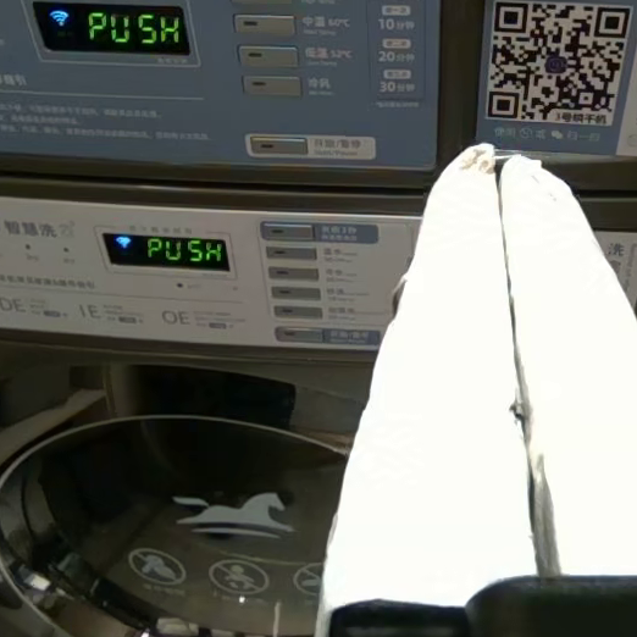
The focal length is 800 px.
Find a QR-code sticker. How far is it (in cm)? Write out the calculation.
Position in the image: (561, 39)
Edge pixels: (491, 58), (623, 66)
Span in the image = √((623 − 491)² + (66 − 58)²) = 132 px
Real span ≈ 6.2 cm
Depth = focal length × real span / span in the image = 800 × 6.2 / 132 = 37.6 cm
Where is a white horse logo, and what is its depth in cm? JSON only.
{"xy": [236, 521], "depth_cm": 65.8}
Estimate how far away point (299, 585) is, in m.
0.711
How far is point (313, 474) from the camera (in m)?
0.614
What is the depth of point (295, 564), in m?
0.690
